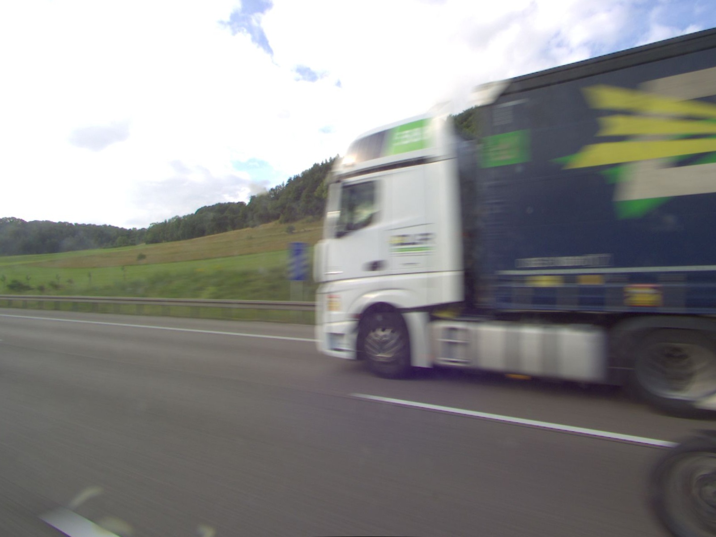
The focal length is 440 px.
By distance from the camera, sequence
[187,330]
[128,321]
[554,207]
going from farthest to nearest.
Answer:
[128,321], [187,330], [554,207]

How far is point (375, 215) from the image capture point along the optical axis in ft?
22.2

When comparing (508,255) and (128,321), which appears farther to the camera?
(128,321)

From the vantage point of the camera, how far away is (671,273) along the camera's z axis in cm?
465

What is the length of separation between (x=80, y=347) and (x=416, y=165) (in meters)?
8.67

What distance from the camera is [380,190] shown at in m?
6.43

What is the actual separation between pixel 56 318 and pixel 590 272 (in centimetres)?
1957

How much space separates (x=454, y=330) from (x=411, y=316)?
42.6 inches

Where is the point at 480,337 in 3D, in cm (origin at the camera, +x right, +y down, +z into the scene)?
(167, 90, 591)

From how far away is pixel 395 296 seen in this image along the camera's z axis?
21.5 ft

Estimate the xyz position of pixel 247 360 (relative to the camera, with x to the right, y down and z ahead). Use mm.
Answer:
(-2093, 1679, 8346)

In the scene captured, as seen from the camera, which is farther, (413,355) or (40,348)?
(40,348)

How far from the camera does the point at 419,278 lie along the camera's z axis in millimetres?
6386

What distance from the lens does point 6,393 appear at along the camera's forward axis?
5941 millimetres

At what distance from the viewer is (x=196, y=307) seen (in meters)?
22.2

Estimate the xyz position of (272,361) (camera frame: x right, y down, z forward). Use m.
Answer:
(-1.58, 1.67, 8.17)

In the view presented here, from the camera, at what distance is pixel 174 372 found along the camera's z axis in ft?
23.6

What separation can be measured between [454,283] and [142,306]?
2282 centimetres

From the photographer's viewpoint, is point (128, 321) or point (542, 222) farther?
point (128, 321)

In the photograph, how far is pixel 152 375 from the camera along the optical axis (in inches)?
279

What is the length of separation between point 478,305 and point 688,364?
2354 millimetres

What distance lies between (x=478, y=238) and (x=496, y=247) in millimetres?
254

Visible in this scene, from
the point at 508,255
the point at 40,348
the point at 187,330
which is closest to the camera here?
the point at 508,255
